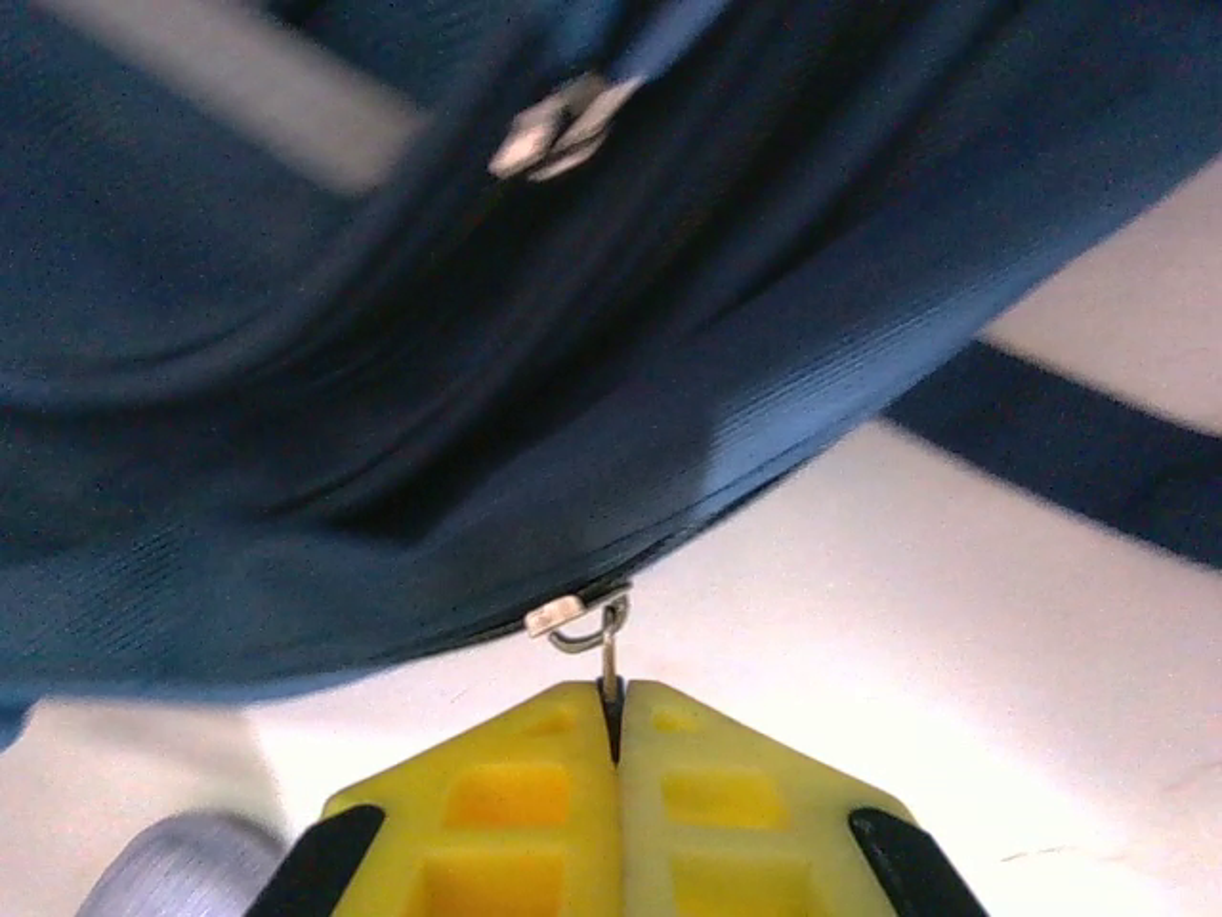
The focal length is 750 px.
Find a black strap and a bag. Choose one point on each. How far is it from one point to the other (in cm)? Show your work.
Black strap: pixel (1138, 472), depth ≈ 13.9 cm
Bag: pixel (732, 186), depth ≈ 13.0 cm
Difference in the image plane ≈ 9.2 cm
Depth difference = 13.9 − 13.0 = 0.9 cm
Total distance = √(difference in the image plane² + depth difference²) = √(9.2² + 0.9²) = 9.2 cm
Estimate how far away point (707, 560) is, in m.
0.16
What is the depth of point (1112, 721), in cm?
14.2
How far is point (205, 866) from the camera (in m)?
0.18
